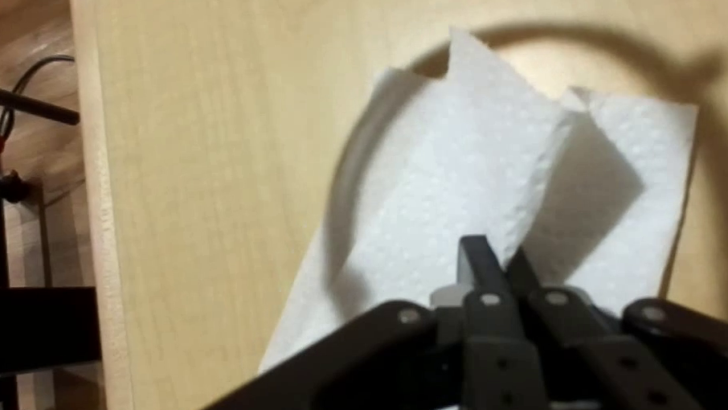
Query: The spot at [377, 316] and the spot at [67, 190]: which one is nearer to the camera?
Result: the spot at [377, 316]
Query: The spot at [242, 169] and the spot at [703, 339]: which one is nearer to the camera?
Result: the spot at [703, 339]
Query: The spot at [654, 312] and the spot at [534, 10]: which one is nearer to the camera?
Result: the spot at [654, 312]
